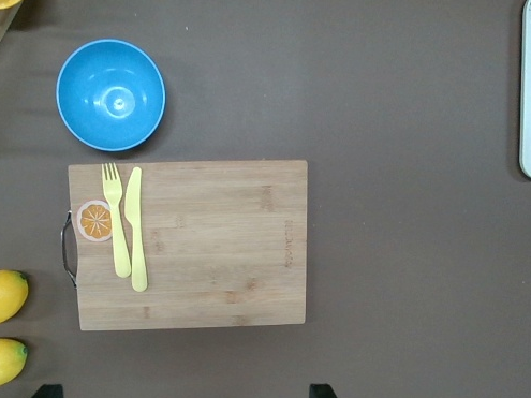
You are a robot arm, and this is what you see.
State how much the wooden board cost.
Can't tell from the photo.
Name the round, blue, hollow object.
A blue bowl.
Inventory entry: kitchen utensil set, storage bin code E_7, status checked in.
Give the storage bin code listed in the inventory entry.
The storage bin code is E_7.
What distance lies between the cutting board at (x=190, y=244) and the tips of the gripper? (Unit: inches) Roughly is fine.
about 17 inches
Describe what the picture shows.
A wooden cutting board with a yellow fork, a yellow knife and an orange-slice-patterned disc lies on a grey surface, with a blue bowl above it and two lemon-like yellow fruits at the left edge.
